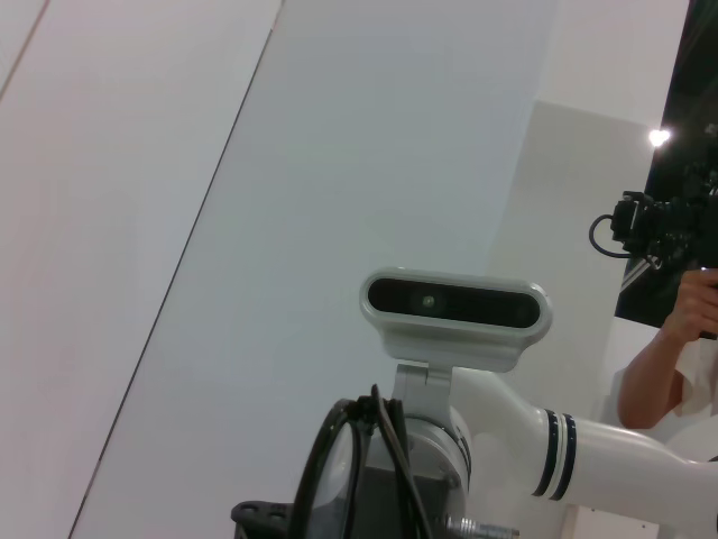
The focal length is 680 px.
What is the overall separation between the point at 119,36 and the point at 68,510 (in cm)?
52.6

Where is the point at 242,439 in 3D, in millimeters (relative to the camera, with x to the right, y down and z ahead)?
(-133, 205, 843)

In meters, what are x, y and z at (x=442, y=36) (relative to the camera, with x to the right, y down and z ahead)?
(0.131, -0.340, 0.991)

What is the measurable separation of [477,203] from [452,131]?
109 millimetres

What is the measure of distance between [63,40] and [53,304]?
24.2cm

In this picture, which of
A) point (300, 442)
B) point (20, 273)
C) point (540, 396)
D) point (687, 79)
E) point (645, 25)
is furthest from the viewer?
point (687, 79)

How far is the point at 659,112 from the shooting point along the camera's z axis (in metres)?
2.100

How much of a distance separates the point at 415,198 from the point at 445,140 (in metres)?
0.096

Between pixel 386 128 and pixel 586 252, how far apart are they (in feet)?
3.929

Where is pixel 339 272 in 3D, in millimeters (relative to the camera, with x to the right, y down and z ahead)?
(-16, 0, 898)

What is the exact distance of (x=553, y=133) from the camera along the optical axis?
207.0 centimetres

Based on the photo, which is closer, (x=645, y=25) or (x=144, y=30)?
(x=144, y=30)

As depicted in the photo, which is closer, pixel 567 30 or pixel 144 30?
pixel 144 30

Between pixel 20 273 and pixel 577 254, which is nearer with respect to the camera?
pixel 20 273

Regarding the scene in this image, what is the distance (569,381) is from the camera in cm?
186.4

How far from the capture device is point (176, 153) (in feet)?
2.642

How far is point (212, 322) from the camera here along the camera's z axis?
874 mm

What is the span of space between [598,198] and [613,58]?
19.13 inches

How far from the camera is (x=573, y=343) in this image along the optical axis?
1.893 m

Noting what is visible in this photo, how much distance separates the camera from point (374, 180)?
3.054ft

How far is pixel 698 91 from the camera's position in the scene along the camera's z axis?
510.3 centimetres

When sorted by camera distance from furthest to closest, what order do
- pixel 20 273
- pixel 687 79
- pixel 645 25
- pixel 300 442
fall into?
pixel 687 79, pixel 645 25, pixel 300 442, pixel 20 273

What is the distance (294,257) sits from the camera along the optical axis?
2.951 ft
